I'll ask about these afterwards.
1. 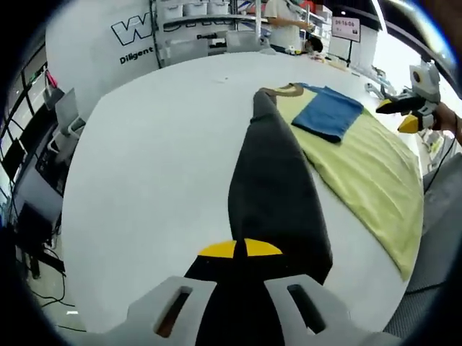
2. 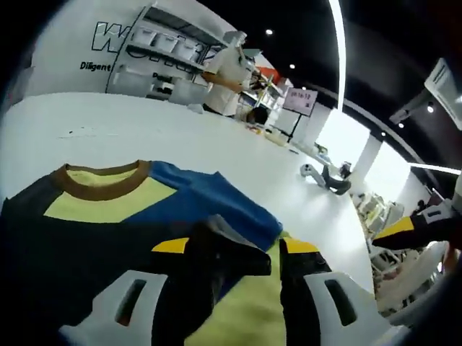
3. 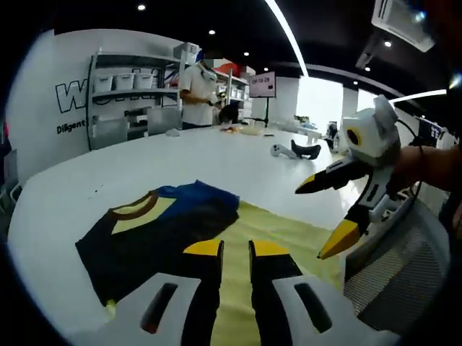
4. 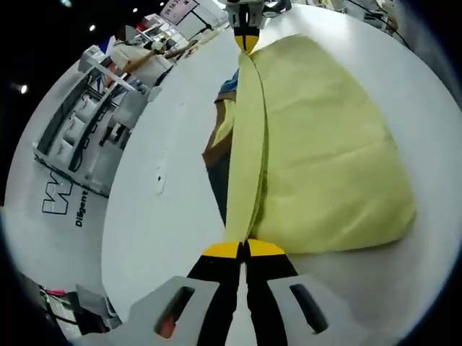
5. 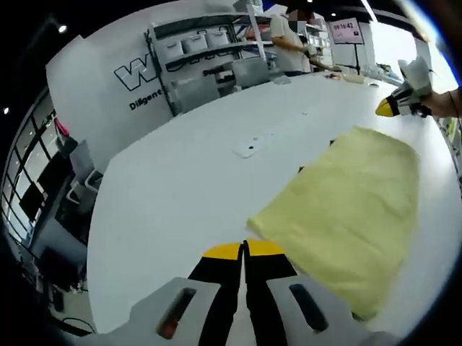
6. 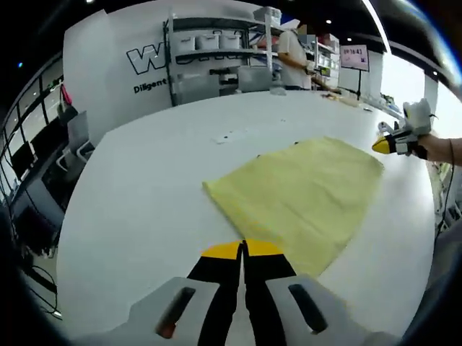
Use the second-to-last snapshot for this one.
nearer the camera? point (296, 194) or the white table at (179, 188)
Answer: Point (296, 194).
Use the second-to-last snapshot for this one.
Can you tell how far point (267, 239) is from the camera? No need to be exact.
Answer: Approximately 17 cm.
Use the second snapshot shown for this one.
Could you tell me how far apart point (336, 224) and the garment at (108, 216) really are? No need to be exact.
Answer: Approximately 43 cm.
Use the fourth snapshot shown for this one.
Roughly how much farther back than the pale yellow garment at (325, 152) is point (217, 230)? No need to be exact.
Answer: Approximately 4 cm.
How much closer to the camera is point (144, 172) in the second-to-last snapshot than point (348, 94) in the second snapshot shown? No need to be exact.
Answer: 297 cm.
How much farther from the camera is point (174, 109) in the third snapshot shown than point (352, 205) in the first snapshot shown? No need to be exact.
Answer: 206 cm.
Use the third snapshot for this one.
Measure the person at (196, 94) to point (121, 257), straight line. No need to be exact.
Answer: Approximately 149 cm.
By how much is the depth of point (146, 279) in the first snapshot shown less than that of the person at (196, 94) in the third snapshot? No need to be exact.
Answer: 123 cm.
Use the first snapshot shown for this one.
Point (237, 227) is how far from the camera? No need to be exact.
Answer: Approximately 13 cm.
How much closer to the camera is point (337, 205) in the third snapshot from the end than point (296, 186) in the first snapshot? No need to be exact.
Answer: 5 cm.
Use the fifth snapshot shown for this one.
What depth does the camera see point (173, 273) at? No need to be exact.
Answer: Approximately 16 cm.
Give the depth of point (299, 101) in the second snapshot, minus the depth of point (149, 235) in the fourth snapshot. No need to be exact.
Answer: 152 cm.
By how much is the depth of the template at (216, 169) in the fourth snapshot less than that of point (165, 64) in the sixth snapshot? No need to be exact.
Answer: 159 cm.
